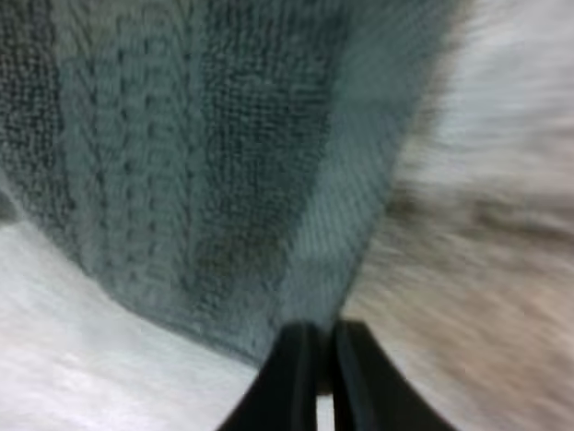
**Question:** I want to know how far pixel (416, 93) is from pixel (383, 89). Give it in centimeters.
**Answer:** 0.7 centimeters.

**Question:** Of pixel (275, 394) and pixel (416, 93), which is a longer way from the camera?
**Answer:** Pixel (416, 93).

**Question:** Say the depth of pixel (9, 336). Give it in centimeters.
**Answer:** 22.4 centimeters.

**Question:** Depth of pixel (52, 209) from the viewer, in centimeters?
**Answer:** 15.9 centimeters.

**Question:** How far is it from pixel (9, 336) over to pixel (354, 246), in centimeters?
**Answer:** 16.2 centimeters.

**Question:** What distance is there between pixel (522, 30) and pixel (52, 209), in centimeters?
**Answer:** 12.7 centimeters.

**Question:** Depth to pixel (383, 89), please. Give it in centimeters.
**Answer:** 11.3 centimeters.

**Question:** camera to pixel (522, 30) distance pls
Give it in centimeters.
**Answer:** 11.1 centimeters.

